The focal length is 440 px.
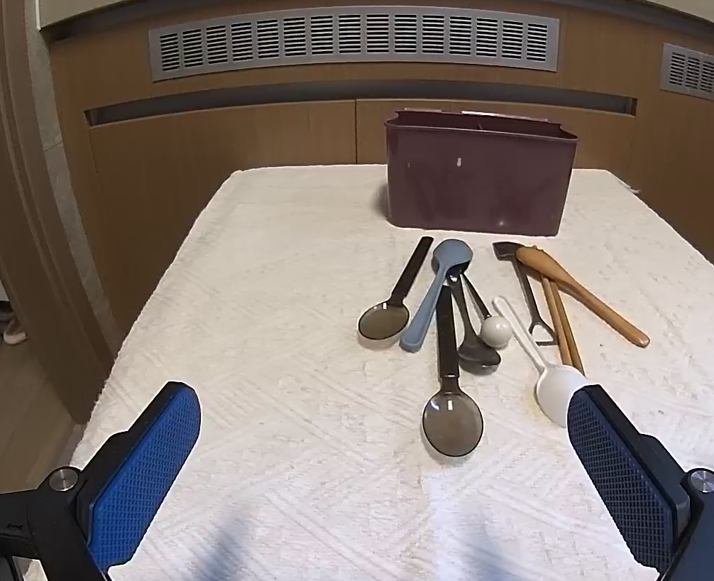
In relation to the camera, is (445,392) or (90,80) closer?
(445,392)

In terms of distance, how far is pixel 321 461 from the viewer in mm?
220

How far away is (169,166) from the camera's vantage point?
62.2 centimetres

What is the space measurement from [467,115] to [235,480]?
40.4 cm

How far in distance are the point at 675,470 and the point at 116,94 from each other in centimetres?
73.9

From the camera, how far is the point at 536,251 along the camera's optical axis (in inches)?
14.17

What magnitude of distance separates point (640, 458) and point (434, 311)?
0.251 meters

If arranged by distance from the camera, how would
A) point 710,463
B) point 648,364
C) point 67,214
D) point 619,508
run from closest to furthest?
point 619,508 < point 710,463 < point 648,364 < point 67,214

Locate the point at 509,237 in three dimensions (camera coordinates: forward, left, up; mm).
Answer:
(418, -153, 52)

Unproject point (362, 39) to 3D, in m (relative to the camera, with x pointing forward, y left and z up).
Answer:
(0.516, -0.004, 0.335)

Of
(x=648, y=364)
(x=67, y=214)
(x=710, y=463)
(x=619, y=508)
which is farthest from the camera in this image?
(x=67, y=214)

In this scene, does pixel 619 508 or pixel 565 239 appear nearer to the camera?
pixel 619 508

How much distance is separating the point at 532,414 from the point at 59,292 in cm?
72.3

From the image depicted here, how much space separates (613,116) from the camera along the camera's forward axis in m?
0.552

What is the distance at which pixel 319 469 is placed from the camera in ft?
0.707

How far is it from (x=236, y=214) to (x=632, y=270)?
1.361ft

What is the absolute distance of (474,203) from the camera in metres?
0.408

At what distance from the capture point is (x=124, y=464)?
78mm

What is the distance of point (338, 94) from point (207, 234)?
286mm

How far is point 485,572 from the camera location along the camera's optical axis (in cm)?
16.1

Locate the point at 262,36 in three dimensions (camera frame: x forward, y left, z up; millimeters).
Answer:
(515, 134, 343)

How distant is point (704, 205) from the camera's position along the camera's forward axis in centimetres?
62.2

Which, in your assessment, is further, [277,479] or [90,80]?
[90,80]
